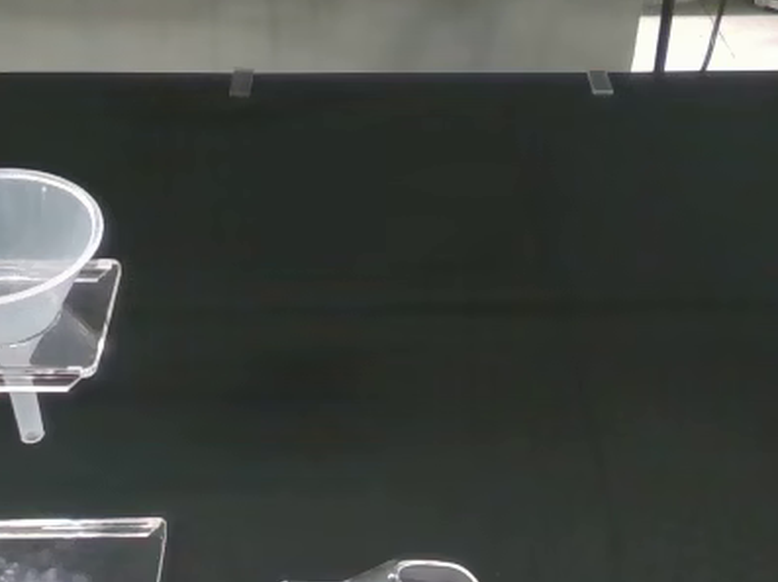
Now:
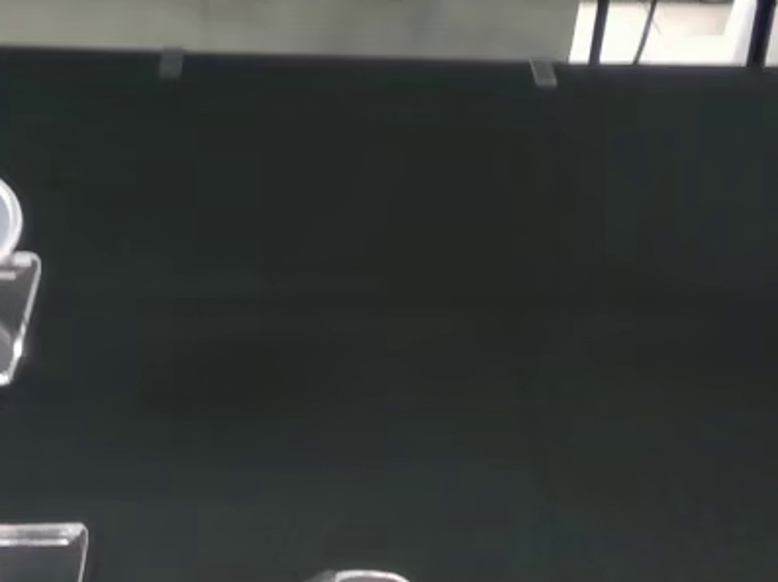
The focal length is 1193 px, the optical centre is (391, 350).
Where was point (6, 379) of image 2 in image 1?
[91, 372]
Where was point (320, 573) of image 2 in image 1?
[384, 562]
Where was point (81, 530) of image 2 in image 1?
[160, 522]
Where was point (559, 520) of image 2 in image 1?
[616, 512]
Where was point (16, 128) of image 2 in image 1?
[96, 150]
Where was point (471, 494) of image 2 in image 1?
[530, 488]
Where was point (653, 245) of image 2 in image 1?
[710, 248]
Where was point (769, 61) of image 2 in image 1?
out of view
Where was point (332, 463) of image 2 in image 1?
[395, 459]
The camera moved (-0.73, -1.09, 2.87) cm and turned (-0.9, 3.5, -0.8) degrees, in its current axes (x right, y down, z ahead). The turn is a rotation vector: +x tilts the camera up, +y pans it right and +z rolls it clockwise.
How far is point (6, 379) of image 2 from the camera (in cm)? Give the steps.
Same point in image 1: (91, 372)
Lens distortion: small
Corrected for the turn = (91, 372) rotated by (0.9, -3.5, 0.8) degrees = (12, 349)
Shift in y = 349 − 379 = -30 px
Pixels from centre = 349 − 350 = -1 px
Depth = (focal length × move down − pixels from centre × move ahead) / shift = (1193 × (-1.09) − (-1) × 2.87) / (-30) = (-1300.37 − (-2.87)) / (-30) = -1297.5 / (-30) = 43.2 cm
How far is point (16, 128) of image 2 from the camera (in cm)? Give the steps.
Same point in image 1: (96, 150)
Lens distortion: small
Corrected for the turn = (96, 150) rotated by (0.9, -3.5, 0.8) degrees = (19, 122)
Shift in y = 122 − 128 = -6 px, too small to triangulate
Depth ≈ 90.1 cm
